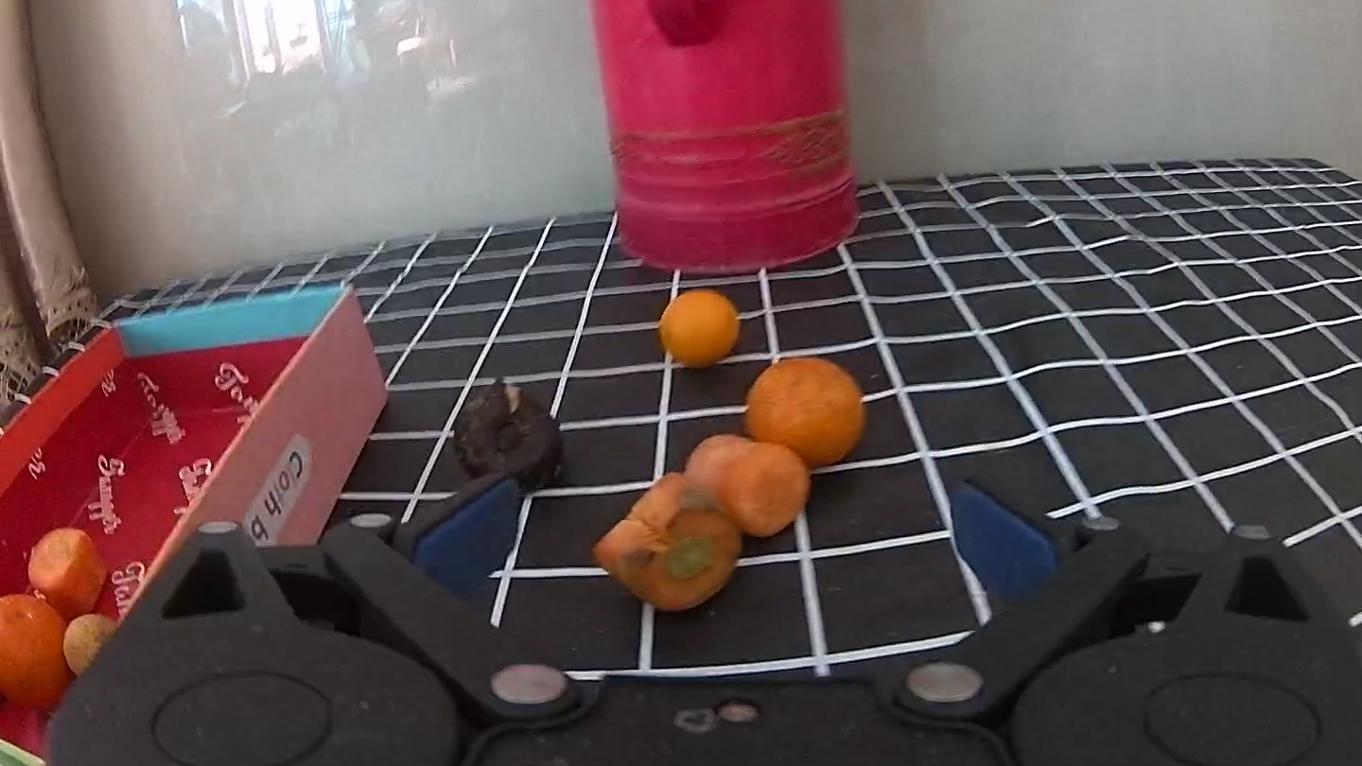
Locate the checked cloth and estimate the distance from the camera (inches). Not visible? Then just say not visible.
[1136, 337], 11.0 inches

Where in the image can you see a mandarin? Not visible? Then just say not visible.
[807, 409]

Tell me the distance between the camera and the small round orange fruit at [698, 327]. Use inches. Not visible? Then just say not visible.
The range from the camera to the small round orange fruit at [698, 327] is 11.2 inches.

